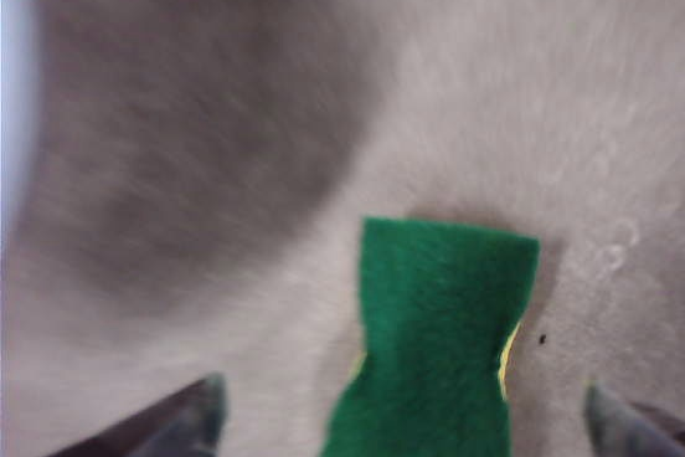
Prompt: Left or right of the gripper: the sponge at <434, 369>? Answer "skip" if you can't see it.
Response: right

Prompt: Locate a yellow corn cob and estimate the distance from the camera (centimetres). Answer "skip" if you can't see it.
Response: skip

